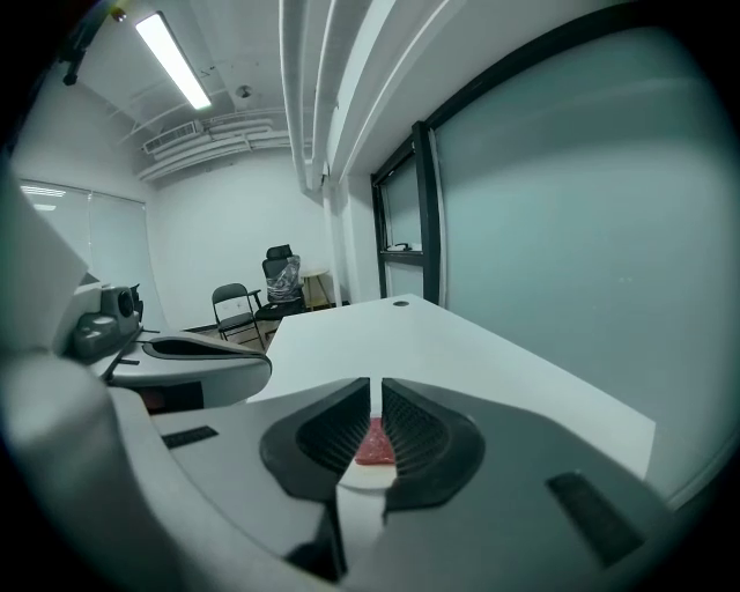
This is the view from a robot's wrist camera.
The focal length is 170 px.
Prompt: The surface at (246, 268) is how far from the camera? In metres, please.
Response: Roughly 2.439 metres.

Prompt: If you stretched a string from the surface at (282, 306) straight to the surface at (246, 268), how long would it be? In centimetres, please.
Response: 114.1 centimetres or so.

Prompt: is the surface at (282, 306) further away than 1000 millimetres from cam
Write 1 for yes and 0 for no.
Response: 1

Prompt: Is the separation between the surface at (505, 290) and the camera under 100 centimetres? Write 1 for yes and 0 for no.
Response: 1

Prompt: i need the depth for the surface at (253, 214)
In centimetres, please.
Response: I'd say 230.0 centimetres.

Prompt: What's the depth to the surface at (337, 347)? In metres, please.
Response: It's roughly 0.453 metres from the lens.

